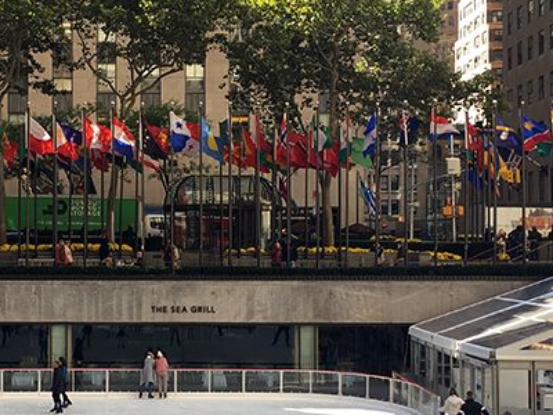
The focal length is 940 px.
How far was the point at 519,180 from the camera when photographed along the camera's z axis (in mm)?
40155

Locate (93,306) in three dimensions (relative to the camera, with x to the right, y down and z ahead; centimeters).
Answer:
(-671, 364, 3416)

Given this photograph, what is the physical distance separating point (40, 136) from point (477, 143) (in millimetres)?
16639

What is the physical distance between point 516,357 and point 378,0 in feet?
86.1

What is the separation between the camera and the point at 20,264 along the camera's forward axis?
35272 millimetres

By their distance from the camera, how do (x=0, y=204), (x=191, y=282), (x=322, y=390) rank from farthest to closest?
1. (x=0, y=204)
2. (x=191, y=282)
3. (x=322, y=390)

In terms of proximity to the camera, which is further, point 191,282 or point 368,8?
point 368,8

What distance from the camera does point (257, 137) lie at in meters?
36.5

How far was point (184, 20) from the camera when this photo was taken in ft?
146

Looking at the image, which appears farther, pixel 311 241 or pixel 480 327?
pixel 311 241

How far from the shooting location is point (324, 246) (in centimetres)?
4533

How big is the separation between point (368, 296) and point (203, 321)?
616 centimetres

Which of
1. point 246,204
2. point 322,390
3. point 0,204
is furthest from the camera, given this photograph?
point 246,204

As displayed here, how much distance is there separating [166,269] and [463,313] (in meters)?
10.6

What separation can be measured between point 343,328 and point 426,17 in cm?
2116

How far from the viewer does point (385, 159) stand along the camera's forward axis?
3211 inches

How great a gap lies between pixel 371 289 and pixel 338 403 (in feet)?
26.3

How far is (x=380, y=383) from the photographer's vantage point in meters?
28.9

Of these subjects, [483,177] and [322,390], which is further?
[483,177]

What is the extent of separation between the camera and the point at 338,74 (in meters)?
52.2

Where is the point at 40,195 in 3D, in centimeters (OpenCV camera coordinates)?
(-1252, -64, 4925)

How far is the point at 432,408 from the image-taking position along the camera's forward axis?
25.8m

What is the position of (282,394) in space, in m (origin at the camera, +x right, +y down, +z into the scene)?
(0.17, 5.79, 29.37)
